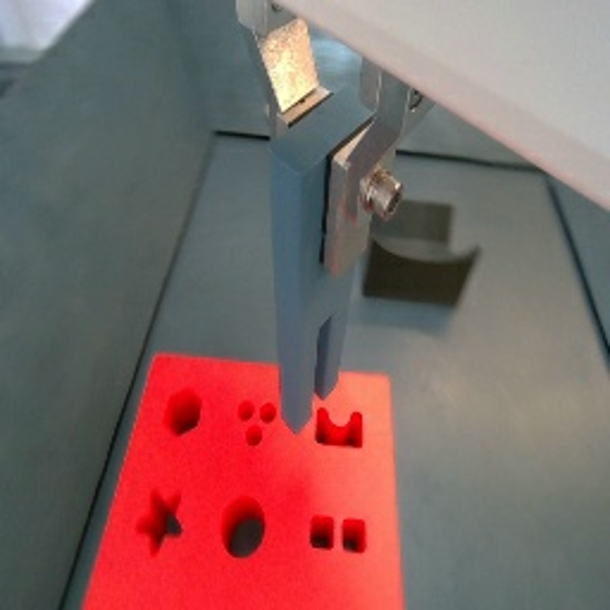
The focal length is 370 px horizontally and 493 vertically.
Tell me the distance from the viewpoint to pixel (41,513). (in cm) 31 centimeters
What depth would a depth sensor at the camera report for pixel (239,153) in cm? 60 centimeters
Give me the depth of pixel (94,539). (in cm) 33 centimeters
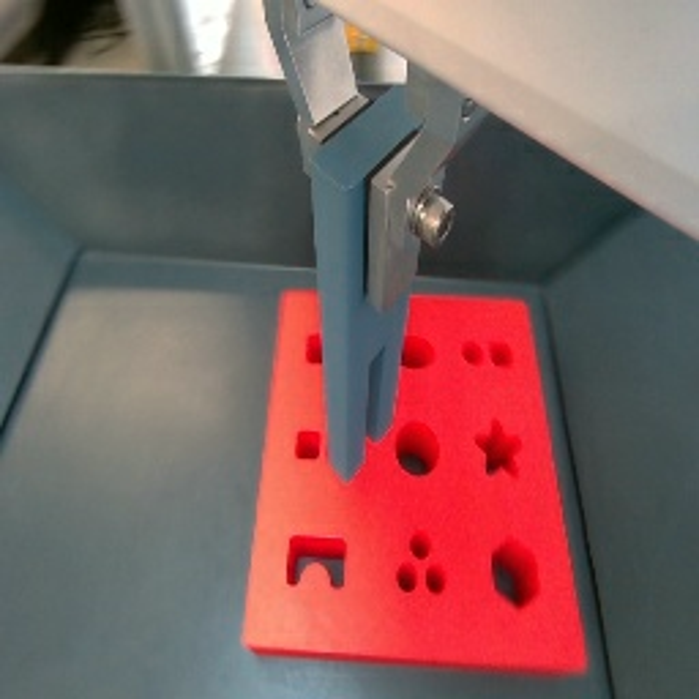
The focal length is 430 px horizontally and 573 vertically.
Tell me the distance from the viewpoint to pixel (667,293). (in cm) 36 centimeters
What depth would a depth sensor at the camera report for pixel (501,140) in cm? 38 centimeters
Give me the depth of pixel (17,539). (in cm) 36 centimeters
